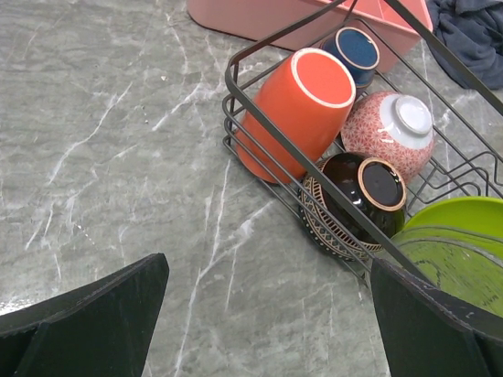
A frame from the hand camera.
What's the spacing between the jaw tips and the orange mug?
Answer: ~160 mm
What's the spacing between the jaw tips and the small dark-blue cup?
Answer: ~280 mm
